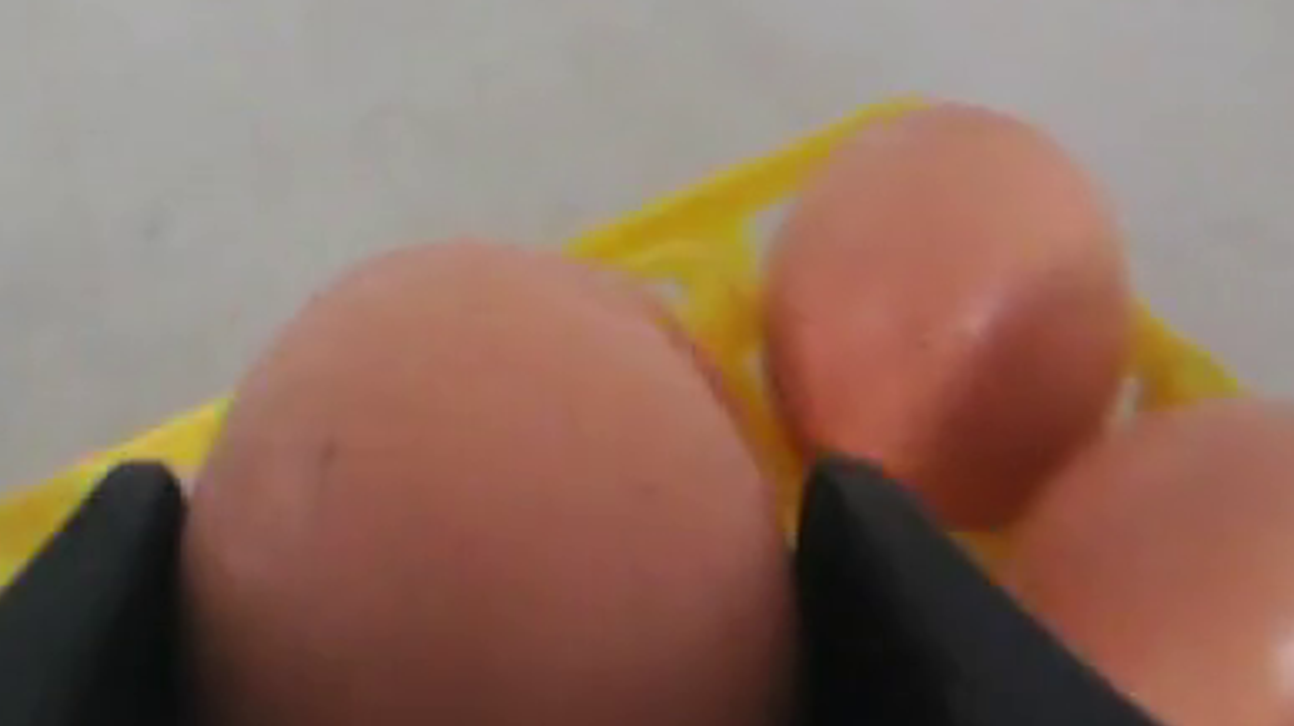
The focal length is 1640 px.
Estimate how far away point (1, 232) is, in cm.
33.5
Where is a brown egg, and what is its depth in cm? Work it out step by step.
Location: (489, 563)
Edge pixels: (188, 628), (794, 628)
Apparent span = 794 − 188 = 606 px
Actual span ≈ 3.7 cm
Depth = focal length × actual span ÷ apparent span = 1640 × 3.7 ÷ 606 = 10.0 cm
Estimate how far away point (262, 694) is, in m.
0.10
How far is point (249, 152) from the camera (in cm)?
33.5
